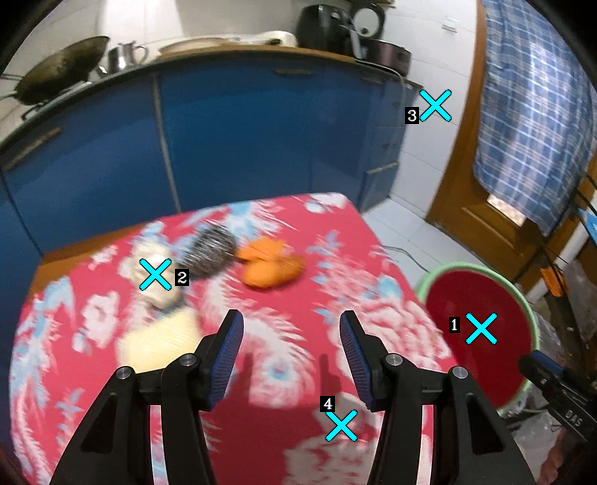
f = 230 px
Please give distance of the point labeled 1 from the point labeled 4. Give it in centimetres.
37.2 cm or so.
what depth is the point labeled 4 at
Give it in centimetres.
The camera is 13.9 cm from the point labeled 4.
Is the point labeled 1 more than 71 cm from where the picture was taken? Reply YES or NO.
NO.
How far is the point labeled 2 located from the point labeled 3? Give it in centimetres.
Around 138.9 cm, point to point.
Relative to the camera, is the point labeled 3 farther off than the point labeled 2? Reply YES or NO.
YES.
